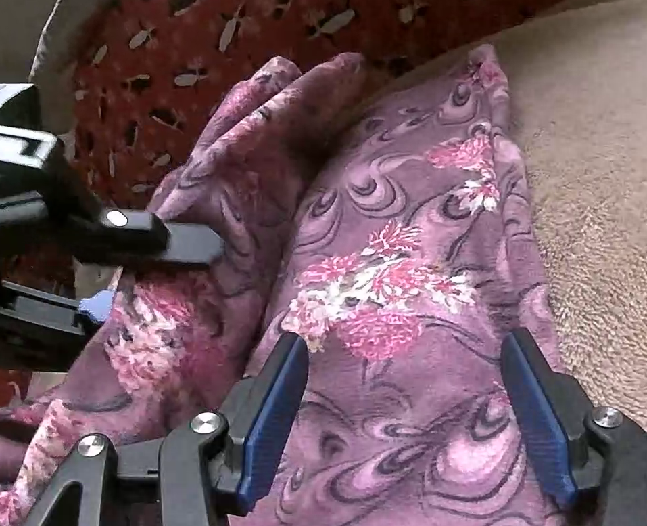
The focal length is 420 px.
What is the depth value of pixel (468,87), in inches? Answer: around 7.7 in
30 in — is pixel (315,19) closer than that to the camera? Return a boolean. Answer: true
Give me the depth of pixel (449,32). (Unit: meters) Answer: around 0.316 m
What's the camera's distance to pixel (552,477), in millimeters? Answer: around 64 mm
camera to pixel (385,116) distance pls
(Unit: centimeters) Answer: around 22.9 cm
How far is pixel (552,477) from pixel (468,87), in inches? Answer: around 7.5 in
